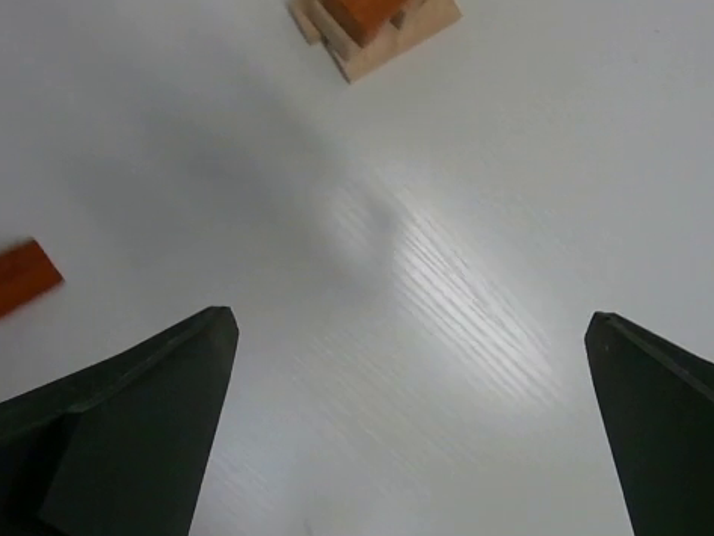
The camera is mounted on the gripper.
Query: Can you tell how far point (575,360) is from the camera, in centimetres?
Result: around 36.9 cm
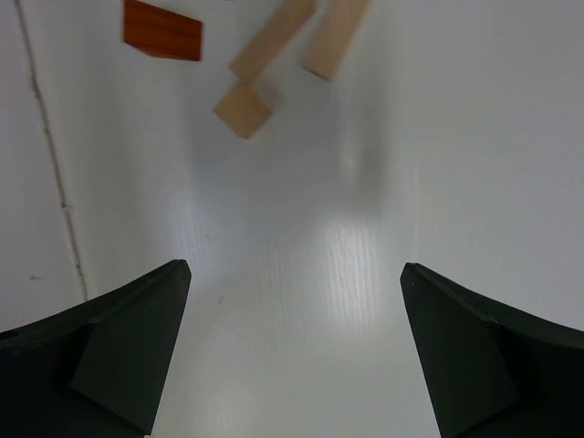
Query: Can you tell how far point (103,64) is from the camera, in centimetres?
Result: around 29.0 cm
